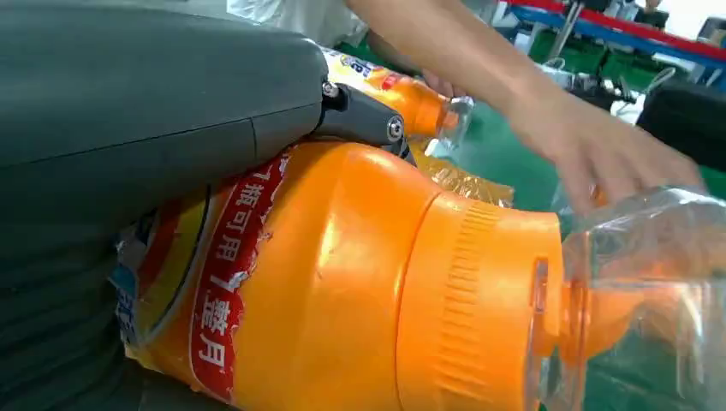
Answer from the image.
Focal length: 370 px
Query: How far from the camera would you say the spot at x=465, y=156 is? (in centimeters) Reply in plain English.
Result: The distance from the camera to the spot at x=465, y=156 is 43.6 cm.
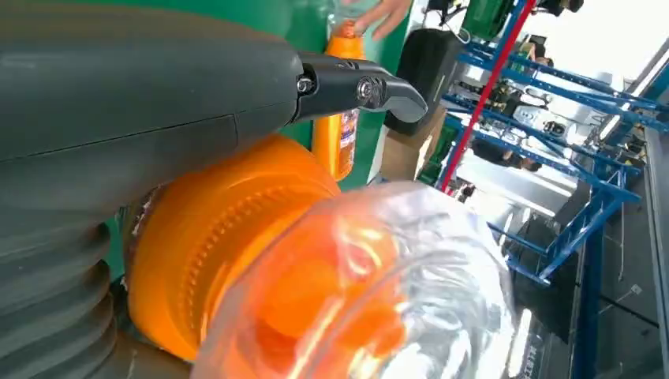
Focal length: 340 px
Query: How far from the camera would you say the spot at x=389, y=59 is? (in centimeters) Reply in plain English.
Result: The distance from the camera to the spot at x=389, y=59 is 70.6 cm.
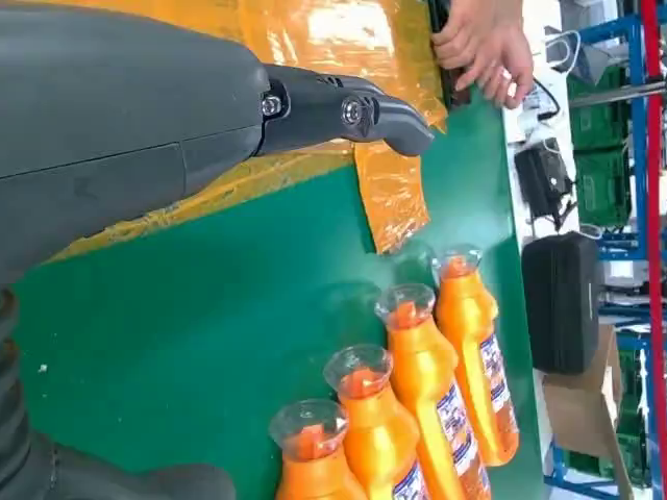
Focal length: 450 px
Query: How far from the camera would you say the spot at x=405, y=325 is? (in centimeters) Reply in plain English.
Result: The distance from the camera to the spot at x=405, y=325 is 43.6 cm.
